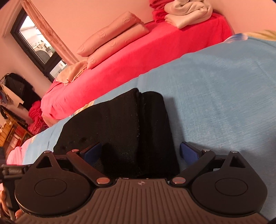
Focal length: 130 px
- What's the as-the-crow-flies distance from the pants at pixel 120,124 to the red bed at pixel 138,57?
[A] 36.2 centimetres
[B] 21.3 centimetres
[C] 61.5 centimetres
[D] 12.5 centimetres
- C
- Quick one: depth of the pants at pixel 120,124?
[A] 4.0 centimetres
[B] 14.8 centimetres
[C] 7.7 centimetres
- B
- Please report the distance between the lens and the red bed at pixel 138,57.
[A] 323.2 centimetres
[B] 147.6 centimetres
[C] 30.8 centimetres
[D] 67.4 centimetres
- D
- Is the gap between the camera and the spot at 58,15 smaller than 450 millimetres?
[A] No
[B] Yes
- A
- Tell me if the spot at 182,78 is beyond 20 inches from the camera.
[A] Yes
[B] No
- B
